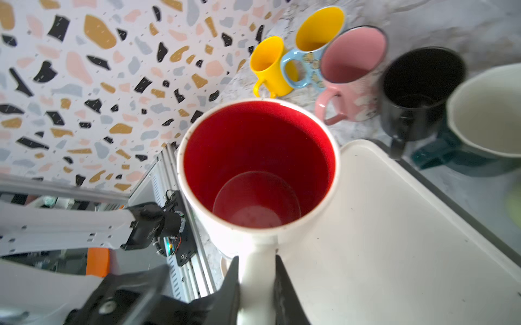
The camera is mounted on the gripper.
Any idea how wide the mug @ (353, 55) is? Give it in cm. about 8 cm
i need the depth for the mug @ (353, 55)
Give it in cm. about 29 cm
